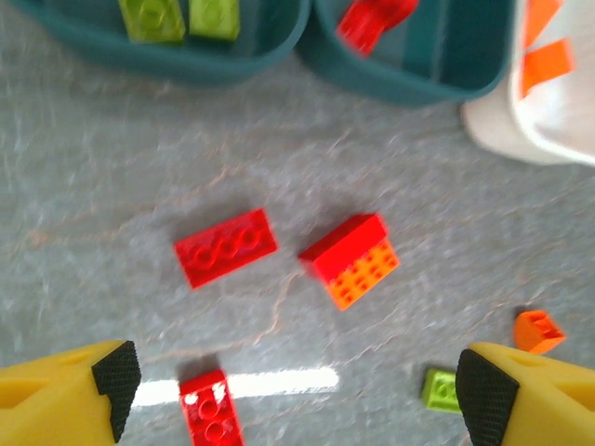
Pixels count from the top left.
Which has more distance from the camera: the surface at (271, 333) or the surface at (108, 323)? The surface at (271, 333).
What is the depth value of the surface at (297, 237) in centimeters? 28.2 cm.
what depth is the surface at (33, 343) at
(in centimeters) 22.1 cm.
Where along the depth axis is the surface at (141, 172), counting from the camera in centimeters? 24.2 cm.
Estimate the real-world distance between the surface at (79, 181) and the surface at (33, 343). (in centimeters) 10.3 cm.
how far away is the surface at (472, 255) from the camera in this shot
(in centimeters) 34.7 cm.
In this picture, how far from the camera is the surface at (79, 181) in centimeters? 22.9 cm.
